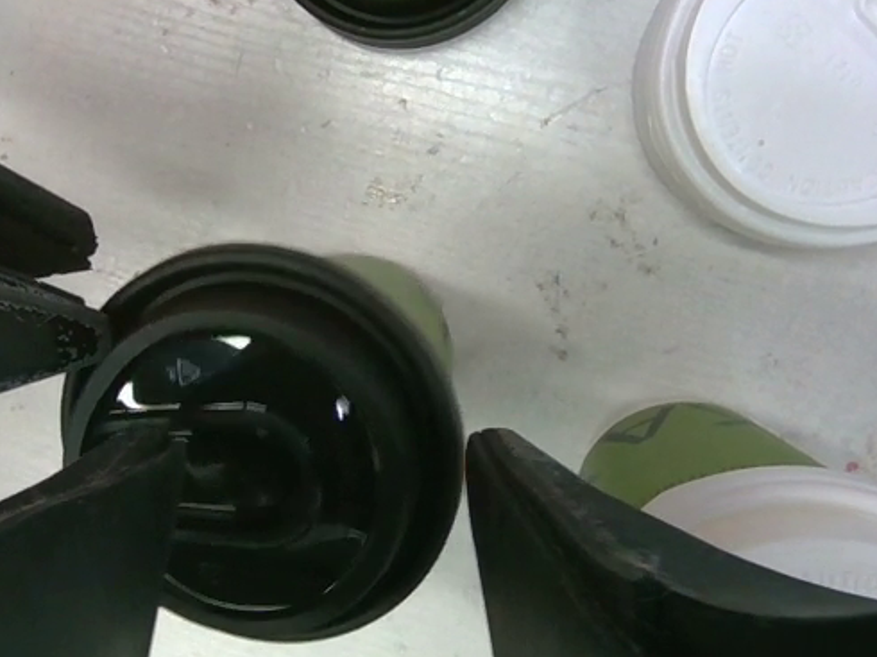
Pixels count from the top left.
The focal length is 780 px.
From the camera's perspective, is 'to the left of the white lid located at (833,530)' a wrong description of where the black lid located at (269,358) is?
Answer: No
With x growing to the right, is centre_x minus the black lid located at (269,358)'s x greater than zero?
Answer: Yes
Taking image rows numbered from the top, is the row of the black lid located at (269,358) minus the row of the white lid located at (833,530) positive or negative?
Answer: Negative
If the robot collected items in top-down order as shown in the photo, which of the black lid located at (269,358) or the white lid located at (833,530) would be collected earlier?
Answer: The black lid
